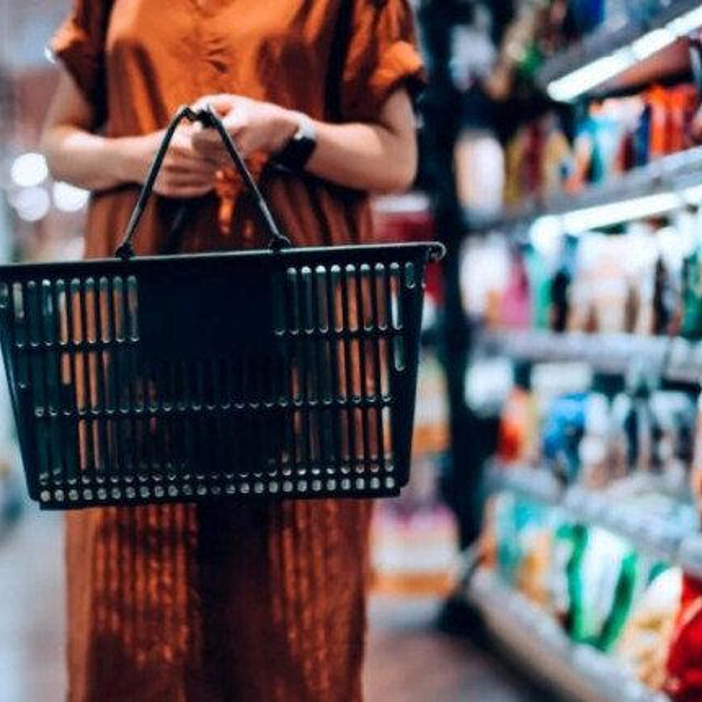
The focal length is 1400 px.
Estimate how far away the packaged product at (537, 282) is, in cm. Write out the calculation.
Edges: (531, 245), (541, 329)
Actual size ≈ 23.6 cm
Size in the image = √((541 − 531)² + (329 − 245)²) = 85 px
Distance = focal length × actual size ÷ size in the image = 1400 × 23.6 ÷ 85 = 388.7 cm
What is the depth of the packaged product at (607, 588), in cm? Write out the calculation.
Edges: (609, 531), (581, 642)
Actual size ≈ 26.9 cm
Size in the image = √((609 − 581)² + (642 − 531)²) = 114 px
Distance = focal length × actual size ÷ size in the image = 1400 × 26.9 ÷ 114 = 330.4 cm
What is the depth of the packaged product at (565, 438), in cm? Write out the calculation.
Edges: (579, 392), (565, 484)
Actual size ≈ 23.8 cm
Size in the image = √((579 − 565)² + (484 − 392)²) = 93 px
Distance = focal length × actual size ÷ size in the image = 1400 × 23.8 ÷ 93 = 358.3 cm
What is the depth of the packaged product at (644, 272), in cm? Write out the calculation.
Edges: (643, 222), (638, 334)
Actual size ≈ 25.5 cm
Size in the image = √((643 − 638)² + (334 − 222)²) = 112 px
Distance = focal length × actual size ÷ size in the image = 1400 × 25.5 ÷ 112 = 318.8 cm
